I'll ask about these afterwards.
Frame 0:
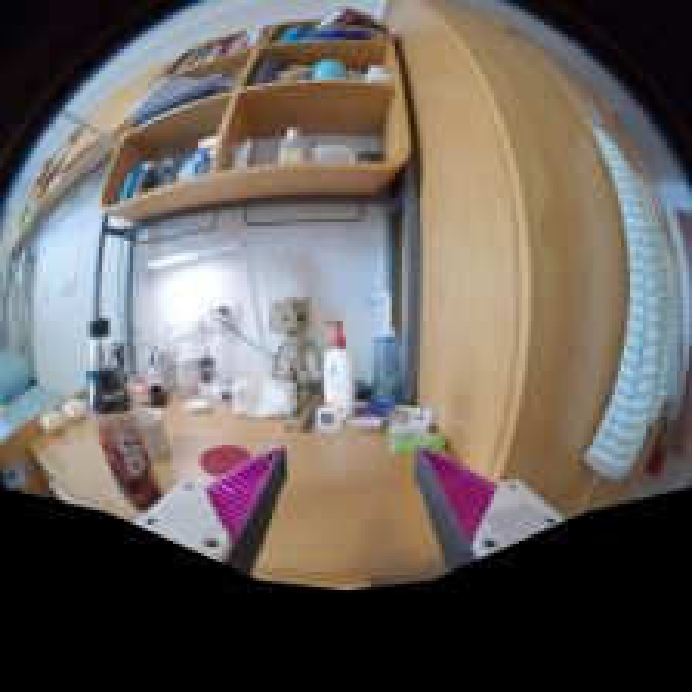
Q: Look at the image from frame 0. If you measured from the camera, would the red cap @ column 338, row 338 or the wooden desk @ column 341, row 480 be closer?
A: It's the wooden desk.
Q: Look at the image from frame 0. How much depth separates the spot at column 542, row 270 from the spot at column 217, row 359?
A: Approximately 53.9 cm.
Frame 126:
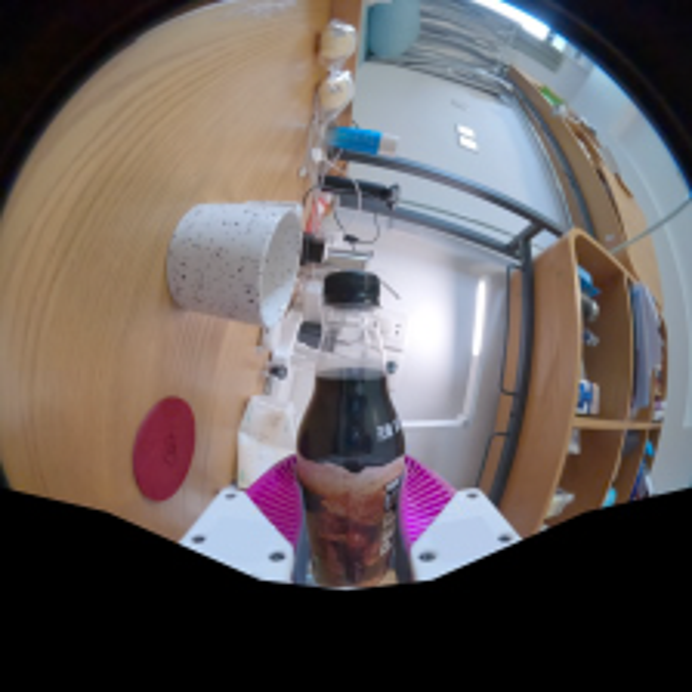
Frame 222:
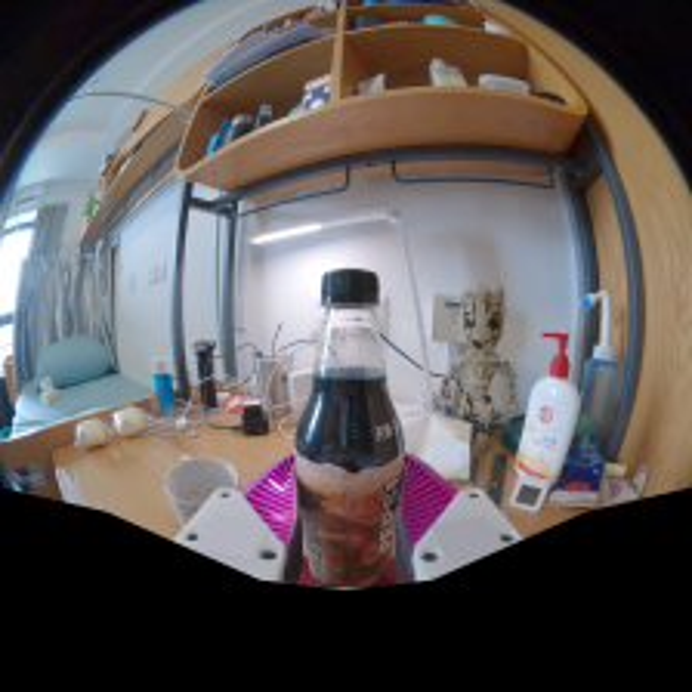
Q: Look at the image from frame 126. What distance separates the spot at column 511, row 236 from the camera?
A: Roughly 64.6 cm from the viewpoint.
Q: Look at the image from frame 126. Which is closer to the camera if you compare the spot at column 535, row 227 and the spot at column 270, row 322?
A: It looks like the spot at column 270, row 322 is nearer.
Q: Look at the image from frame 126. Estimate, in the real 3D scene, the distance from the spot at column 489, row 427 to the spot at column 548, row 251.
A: About 45.4 cm apart.
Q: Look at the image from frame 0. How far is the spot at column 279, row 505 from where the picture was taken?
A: 29.0 cm or so.
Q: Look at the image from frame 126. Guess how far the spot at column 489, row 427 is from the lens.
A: Around 58.7 cm.
